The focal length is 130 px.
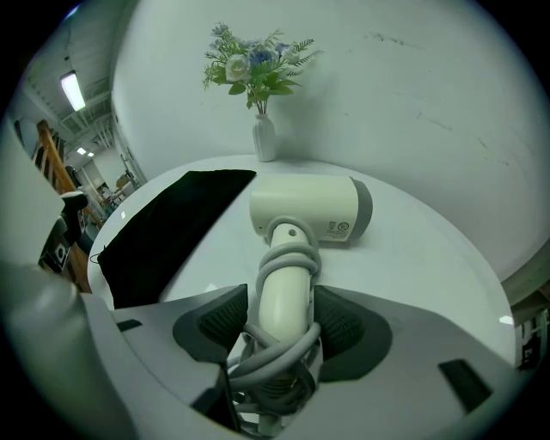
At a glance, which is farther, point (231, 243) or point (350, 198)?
point (231, 243)

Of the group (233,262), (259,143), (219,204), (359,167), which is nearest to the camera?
(233,262)

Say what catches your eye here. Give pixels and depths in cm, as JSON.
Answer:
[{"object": "handle", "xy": [283, 292], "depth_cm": 7.9}]

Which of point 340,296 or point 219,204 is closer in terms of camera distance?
point 340,296

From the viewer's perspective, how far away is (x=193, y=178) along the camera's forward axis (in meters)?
0.31

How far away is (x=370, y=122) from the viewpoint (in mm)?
205

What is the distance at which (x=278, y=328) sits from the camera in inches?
2.60

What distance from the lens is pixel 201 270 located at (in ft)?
0.47

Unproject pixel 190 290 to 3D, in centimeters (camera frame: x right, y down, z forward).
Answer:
(-10.2, 7.9, 12.5)

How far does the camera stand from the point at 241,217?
20.1 centimetres

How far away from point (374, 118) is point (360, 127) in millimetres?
38

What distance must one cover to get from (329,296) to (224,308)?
0.212 ft

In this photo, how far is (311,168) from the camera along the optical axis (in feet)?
0.99

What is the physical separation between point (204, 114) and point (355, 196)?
1.989 feet

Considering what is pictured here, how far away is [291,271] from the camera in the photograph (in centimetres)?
8.9

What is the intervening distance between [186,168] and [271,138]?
1.198 ft

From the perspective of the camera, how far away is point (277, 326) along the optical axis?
6.7 cm

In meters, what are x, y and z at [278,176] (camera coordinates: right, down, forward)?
(0.001, -0.047, 0.128)
